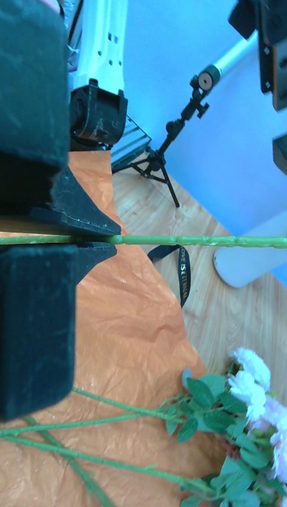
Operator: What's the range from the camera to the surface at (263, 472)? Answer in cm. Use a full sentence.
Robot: The surface at (263, 472) lies at roughly 32.2 centimeters from the camera.
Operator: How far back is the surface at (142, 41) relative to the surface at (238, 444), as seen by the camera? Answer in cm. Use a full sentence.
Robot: The difference in camera distance, the surface at (142, 41) minus the surface at (238, 444), is 26.8 centimeters.
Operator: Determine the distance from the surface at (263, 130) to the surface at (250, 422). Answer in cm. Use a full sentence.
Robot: The surface at (263, 130) and the surface at (250, 422) sit about 57.3 centimeters from each other.
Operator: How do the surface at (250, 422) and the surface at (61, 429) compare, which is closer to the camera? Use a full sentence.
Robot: Comparing how far the surface at (250, 422) and the surface at (61, 429) are from the camera, the nearer is the surface at (61, 429).
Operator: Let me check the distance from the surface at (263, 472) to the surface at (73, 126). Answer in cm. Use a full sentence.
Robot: The vector from the surface at (263, 472) to the surface at (73, 126) has a length of 53.5 centimeters.
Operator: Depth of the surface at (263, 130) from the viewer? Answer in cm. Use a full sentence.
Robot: The z-distance from the camera to the surface at (263, 130) is 57.7 centimeters.
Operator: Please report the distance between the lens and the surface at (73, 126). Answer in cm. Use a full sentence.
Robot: Looking through the camera, the surface at (73, 126) is about 37.8 centimeters away.
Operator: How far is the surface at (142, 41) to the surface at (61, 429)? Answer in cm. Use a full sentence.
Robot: The actual distance between the surface at (142, 41) and the surface at (61, 429) is close to 75.3 centimeters.
